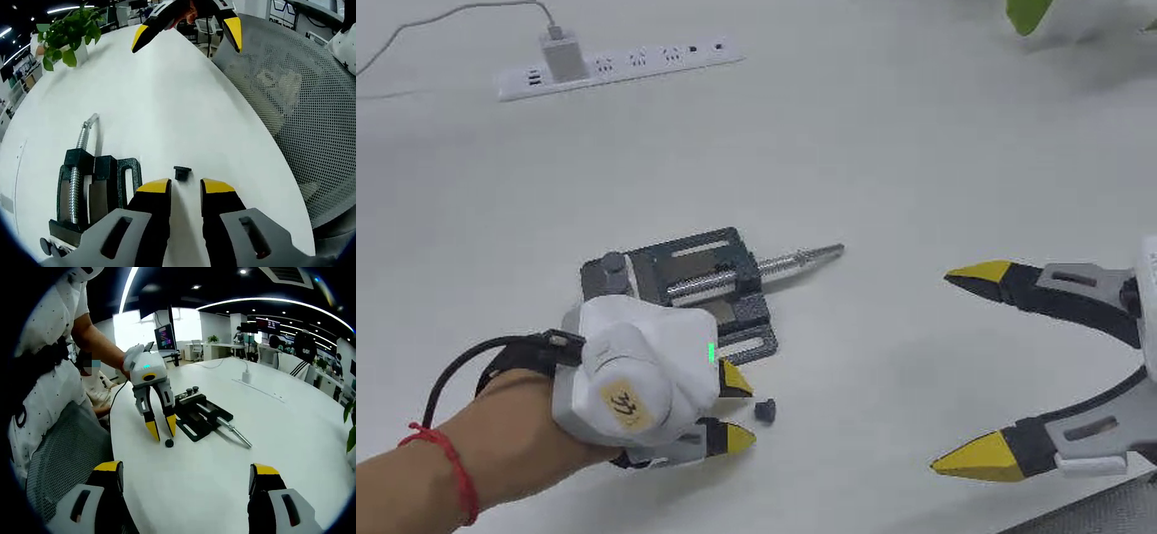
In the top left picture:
The range from the camera to the stopper at (x=183, y=173) is 134 mm.
The z-distance from the camera to the surface at (x=284, y=106) is 159 mm.
Of the surface at (x=108, y=33) and the surface at (x=137, y=84), the one nearer the lens is the surface at (x=137, y=84).
The direct distance between the stopper at (x=183, y=173) and the surface at (x=137, y=84) works out to 212 mm.
